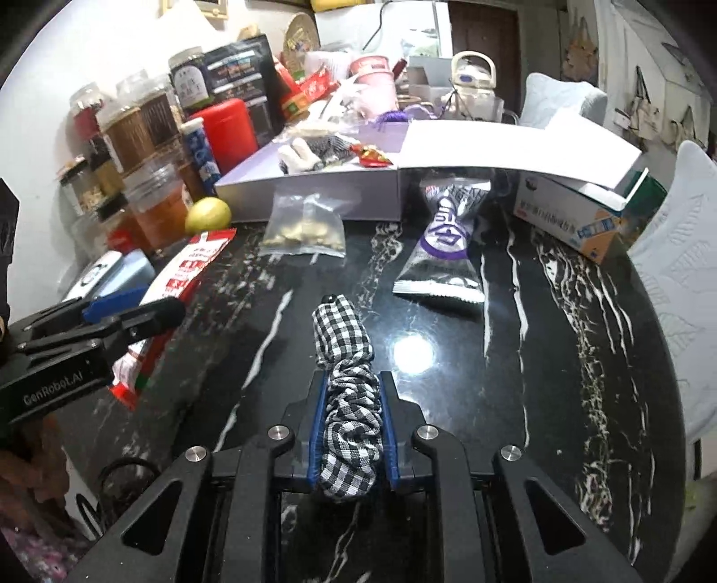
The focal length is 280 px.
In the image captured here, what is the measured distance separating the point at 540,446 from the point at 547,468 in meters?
0.015

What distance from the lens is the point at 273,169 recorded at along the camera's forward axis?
0.403m

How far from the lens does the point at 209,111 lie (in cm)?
28.1

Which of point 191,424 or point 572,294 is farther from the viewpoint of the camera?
point 572,294

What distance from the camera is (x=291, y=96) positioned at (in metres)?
0.382

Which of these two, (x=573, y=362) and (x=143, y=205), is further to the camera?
(x=143, y=205)

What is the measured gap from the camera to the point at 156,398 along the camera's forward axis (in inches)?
6.69

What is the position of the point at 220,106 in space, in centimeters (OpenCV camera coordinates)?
(-19.1, -28.8, 28.8)

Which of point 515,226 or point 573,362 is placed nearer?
point 573,362

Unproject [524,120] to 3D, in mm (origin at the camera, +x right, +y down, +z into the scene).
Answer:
(536, -578, 589)

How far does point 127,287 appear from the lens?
0.246 metres

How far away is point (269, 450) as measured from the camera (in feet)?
0.220

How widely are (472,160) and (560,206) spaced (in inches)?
4.07

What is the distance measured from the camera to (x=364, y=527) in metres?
0.108

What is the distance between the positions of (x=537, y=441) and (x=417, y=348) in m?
0.100

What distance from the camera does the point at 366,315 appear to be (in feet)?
0.652

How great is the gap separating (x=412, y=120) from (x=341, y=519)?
49.3 centimetres

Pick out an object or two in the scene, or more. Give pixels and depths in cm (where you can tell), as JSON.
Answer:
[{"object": "clear bag", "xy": [305, 229]}, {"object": "purple pouch", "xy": [444, 242], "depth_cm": 18.6}, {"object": "white box", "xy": [358, 193], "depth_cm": 25.7}, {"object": "checked scrunchie", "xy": [347, 404]}, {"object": "black marble desk", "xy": [560, 359], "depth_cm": 14.9}]
